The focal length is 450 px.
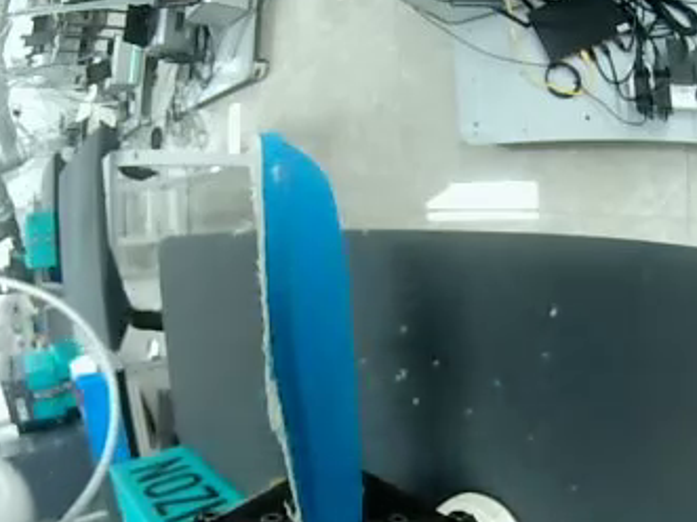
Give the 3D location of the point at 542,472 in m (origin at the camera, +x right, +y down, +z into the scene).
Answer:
(0.133, 0.138, 0.255)

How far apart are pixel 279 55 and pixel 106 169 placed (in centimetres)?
86.3

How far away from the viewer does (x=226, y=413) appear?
592mm

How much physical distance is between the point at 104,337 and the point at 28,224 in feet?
5.101

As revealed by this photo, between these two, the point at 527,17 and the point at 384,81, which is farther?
the point at 384,81

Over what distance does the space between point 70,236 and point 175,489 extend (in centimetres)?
150.3

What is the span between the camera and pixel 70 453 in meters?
1.458

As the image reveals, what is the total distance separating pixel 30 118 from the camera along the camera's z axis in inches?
153.65

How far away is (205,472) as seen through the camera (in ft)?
2.142

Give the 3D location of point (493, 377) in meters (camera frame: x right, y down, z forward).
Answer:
(0.100, 0.078, 0.285)

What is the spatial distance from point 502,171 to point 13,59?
143.66 inches

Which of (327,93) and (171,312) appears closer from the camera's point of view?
(171,312)

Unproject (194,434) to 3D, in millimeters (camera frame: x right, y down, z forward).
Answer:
(-271, 300, 704)

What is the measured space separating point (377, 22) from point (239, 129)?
87.8cm

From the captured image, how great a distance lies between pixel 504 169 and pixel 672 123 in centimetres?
44.6

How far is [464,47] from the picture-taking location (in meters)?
0.982

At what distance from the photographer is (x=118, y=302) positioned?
121.5cm

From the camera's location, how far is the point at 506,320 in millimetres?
277

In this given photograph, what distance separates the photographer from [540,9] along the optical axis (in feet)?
2.566

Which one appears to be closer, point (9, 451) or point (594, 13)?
point (594, 13)

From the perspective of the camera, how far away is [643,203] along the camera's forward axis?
2.581ft

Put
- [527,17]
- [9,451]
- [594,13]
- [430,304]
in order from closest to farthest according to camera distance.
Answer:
1. [430,304]
2. [594,13]
3. [527,17]
4. [9,451]

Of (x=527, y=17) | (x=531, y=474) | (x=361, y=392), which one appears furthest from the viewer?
(x=527, y=17)
